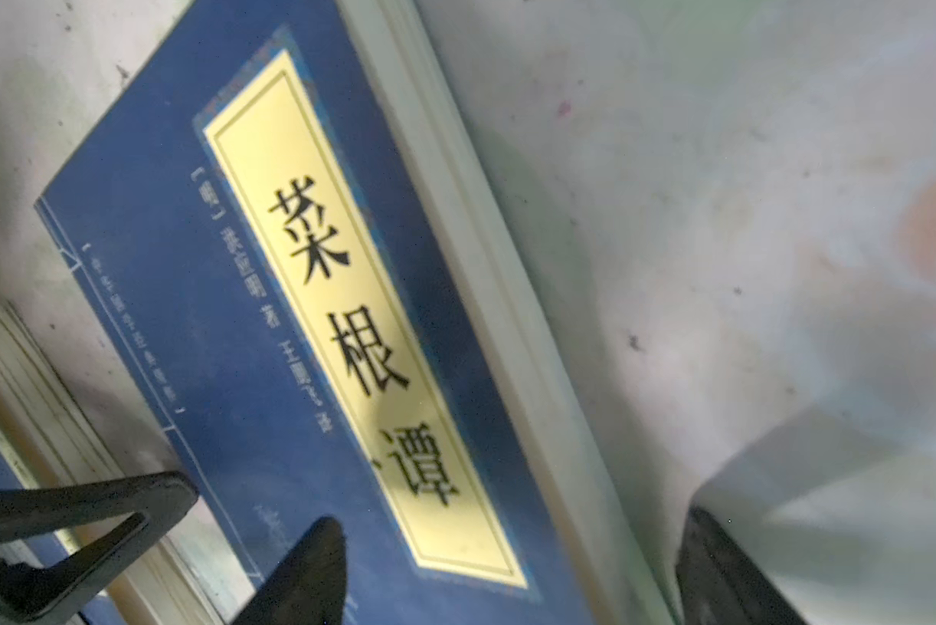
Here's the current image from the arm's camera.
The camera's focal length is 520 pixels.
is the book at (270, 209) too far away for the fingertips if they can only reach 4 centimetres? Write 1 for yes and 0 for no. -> 1
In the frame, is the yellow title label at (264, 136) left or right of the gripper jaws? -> Left
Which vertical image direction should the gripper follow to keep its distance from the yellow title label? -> Down
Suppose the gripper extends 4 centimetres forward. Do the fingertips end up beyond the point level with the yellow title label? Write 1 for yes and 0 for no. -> 1
